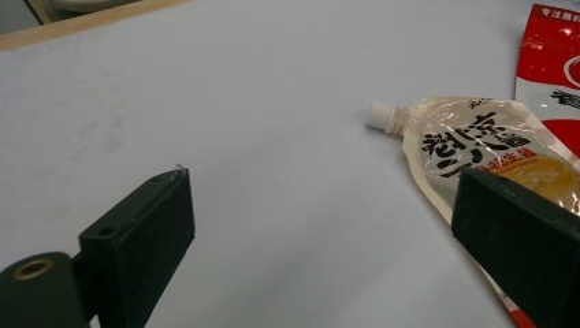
- the spouted pouch seen at <478, 146> depth from viewpoint (cm): 18.8
- the point at <391, 75> behind the point at <419, 108> (depth) (cm): 4.4
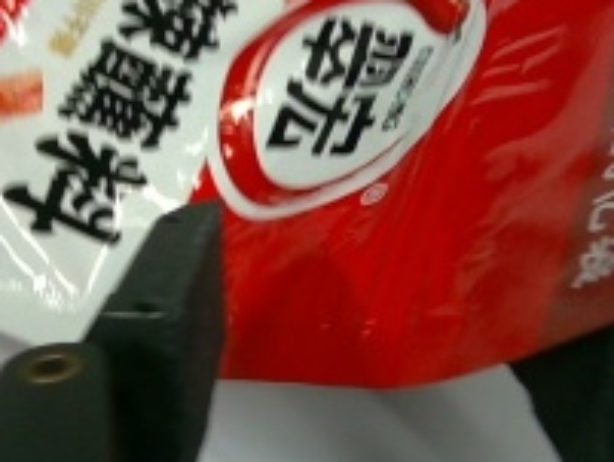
- the packet seen at <346, 117> depth from viewpoint (cm): 15.5
- the point at <374, 111> behind the point at <84, 411> (depth) (cm): 9.4
